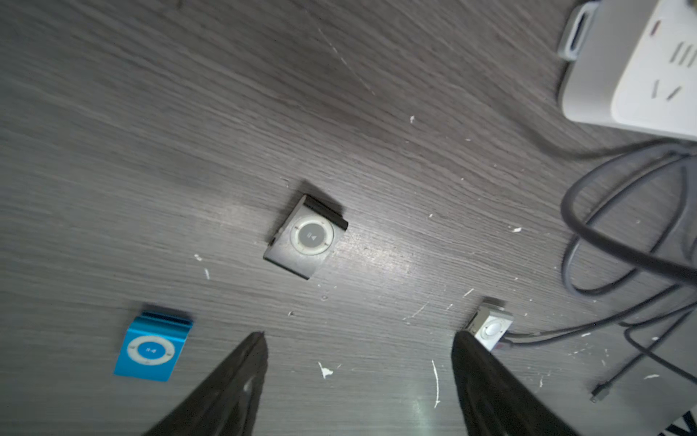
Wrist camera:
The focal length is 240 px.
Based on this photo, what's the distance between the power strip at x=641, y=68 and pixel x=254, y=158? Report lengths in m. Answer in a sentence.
A string stretched from the power strip at x=641, y=68 to pixel x=254, y=158 would measure 0.177 m.
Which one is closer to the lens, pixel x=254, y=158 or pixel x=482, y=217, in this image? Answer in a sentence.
From the camera's viewpoint, the closer of pixel x=254, y=158 and pixel x=482, y=217 is pixel x=254, y=158.
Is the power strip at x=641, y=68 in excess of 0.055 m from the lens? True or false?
True.
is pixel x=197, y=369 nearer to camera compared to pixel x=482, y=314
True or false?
True.
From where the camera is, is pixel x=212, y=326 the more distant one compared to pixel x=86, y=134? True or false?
True.
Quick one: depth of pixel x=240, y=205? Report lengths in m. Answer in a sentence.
Along the camera's viewing axis, pixel x=240, y=205 is 0.123 m out.
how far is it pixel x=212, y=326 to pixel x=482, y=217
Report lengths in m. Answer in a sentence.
The straight-line distance between pixel x=212, y=326 and pixel x=482, y=217 is 0.184 m.
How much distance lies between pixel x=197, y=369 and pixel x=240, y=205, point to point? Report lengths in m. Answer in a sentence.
Between pixel x=197, y=369 and pixel x=240, y=205, the distance is 0.120 m.
